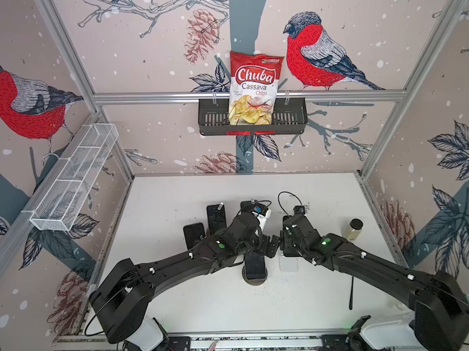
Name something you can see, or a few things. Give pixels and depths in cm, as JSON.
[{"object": "round wooden phone stand", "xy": [255, 282], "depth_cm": 87.6}]
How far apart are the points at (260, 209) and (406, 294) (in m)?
0.39
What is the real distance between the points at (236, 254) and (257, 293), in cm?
30.8
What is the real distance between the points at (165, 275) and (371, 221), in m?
0.94
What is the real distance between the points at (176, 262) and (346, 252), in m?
0.38
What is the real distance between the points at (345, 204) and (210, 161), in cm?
67.0
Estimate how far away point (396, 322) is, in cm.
54.6
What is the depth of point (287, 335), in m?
0.78
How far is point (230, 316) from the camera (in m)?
0.81
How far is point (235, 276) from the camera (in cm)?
90.1
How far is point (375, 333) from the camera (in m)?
0.59
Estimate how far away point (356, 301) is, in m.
0.84
